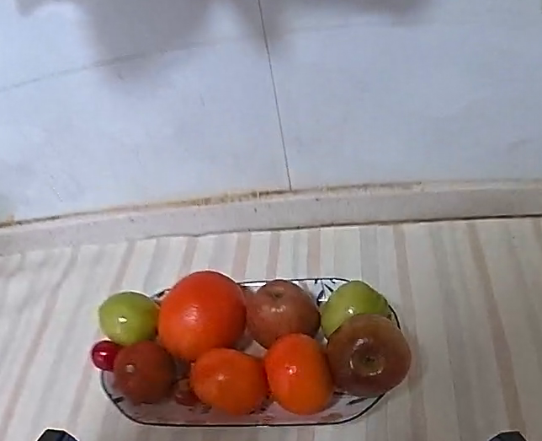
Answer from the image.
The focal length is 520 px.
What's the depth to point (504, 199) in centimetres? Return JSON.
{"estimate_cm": 55.5}
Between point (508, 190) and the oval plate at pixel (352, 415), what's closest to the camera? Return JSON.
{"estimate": "oval plate at pixel (352, 415)"}
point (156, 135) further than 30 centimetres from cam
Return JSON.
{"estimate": true}
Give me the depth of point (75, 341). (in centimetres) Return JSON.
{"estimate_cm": 52.3}
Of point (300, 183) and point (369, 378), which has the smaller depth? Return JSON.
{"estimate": "point (369, 378)"}
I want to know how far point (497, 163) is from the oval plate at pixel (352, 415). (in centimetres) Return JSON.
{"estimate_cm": 32.4}
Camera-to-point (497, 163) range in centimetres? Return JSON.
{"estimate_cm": 53.8}
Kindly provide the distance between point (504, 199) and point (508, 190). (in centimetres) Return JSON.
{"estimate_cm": 1.2}
